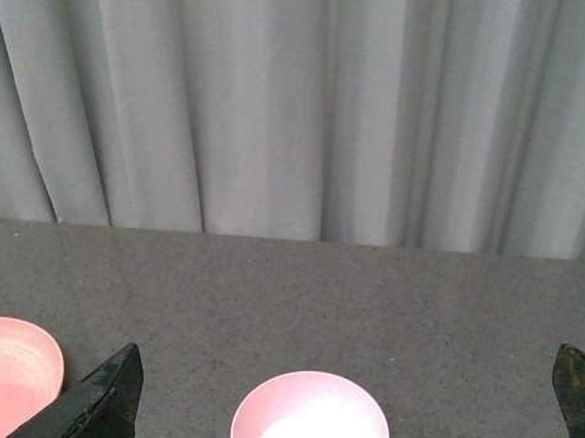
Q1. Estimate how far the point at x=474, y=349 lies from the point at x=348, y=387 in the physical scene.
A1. 171 millimeters.

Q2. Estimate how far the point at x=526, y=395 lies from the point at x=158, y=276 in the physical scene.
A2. 439 millimeters.

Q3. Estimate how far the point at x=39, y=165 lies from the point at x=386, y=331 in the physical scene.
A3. 522 millimeters.

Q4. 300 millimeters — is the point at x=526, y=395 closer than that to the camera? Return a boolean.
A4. False

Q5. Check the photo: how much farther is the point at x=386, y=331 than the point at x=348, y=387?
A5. 119 millimeters.

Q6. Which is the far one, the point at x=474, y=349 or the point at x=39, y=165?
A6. The point at x=39, y=165.

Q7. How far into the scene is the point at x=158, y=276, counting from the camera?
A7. 638 millimeters.

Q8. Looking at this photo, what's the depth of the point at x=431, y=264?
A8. 663 millimeters.

